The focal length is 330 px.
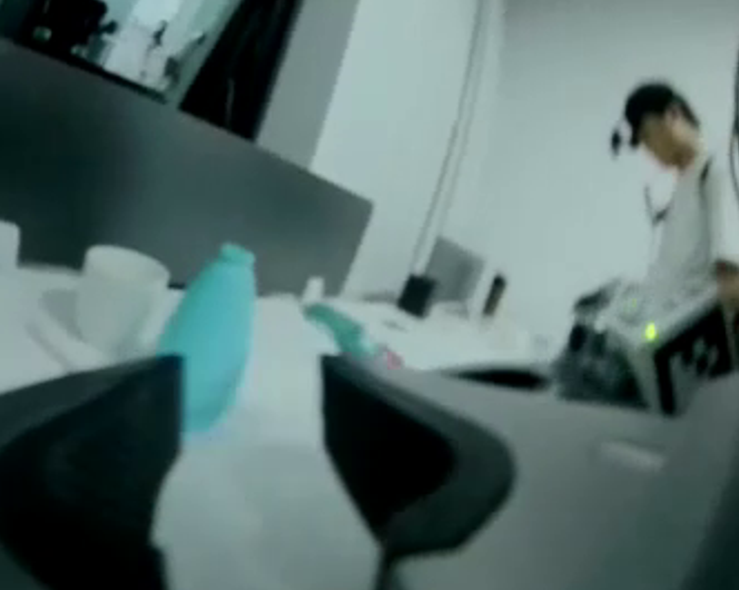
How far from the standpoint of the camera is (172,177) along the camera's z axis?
34.6 cm

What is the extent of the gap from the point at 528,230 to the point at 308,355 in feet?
5.975

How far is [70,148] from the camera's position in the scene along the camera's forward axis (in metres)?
0.232

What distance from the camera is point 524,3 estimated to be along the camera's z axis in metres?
1.754

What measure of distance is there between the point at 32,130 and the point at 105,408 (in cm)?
34.9

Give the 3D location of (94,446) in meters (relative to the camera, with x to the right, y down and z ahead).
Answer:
(-0.057, 0.039, 0.060)

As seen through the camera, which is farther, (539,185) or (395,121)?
(539,185)

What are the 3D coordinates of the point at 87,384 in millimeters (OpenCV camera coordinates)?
(-61, 25, 61)

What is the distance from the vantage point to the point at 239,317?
233 mm

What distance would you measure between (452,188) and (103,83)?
1.720 meters

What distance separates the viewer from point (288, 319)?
1.853ft

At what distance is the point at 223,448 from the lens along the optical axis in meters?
0.239

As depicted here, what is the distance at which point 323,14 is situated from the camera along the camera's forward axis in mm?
763

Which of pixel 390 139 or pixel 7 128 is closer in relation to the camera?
pixel 7 128

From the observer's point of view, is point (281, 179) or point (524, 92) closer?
point (281, 179)

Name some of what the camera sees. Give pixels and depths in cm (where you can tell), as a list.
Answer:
- person (680, 212)
- bottle (208, 330): 21.9 cm

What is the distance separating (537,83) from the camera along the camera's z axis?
1.822m

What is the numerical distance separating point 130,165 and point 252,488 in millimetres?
349
